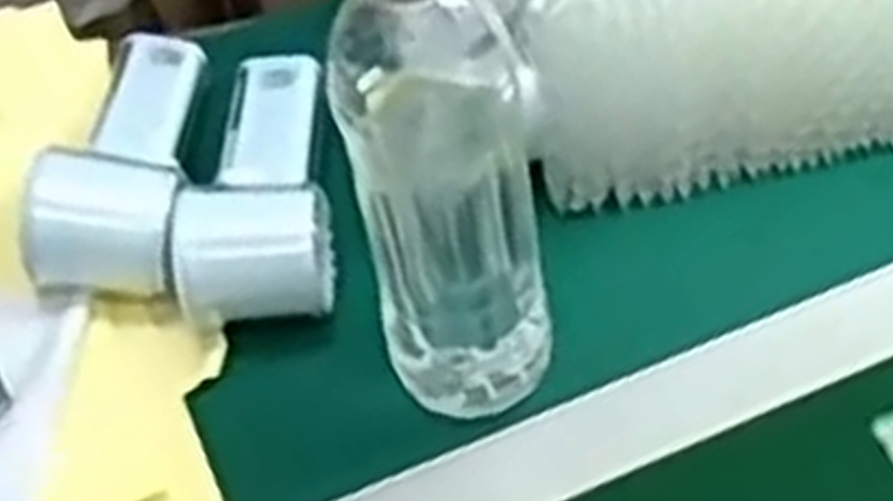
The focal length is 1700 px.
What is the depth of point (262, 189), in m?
0.72
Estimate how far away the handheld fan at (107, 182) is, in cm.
74.4
